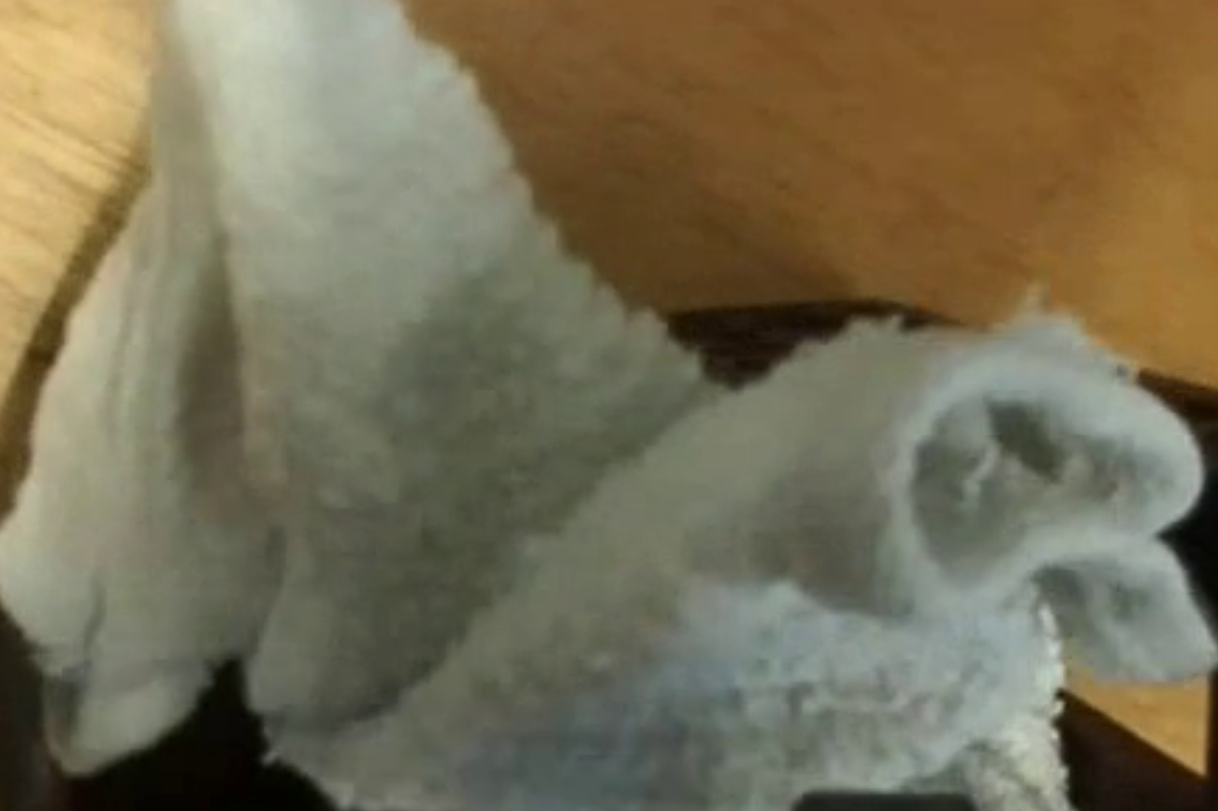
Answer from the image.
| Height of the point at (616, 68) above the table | 0.00 meters. |
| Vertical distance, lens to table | 0.32 meters. |
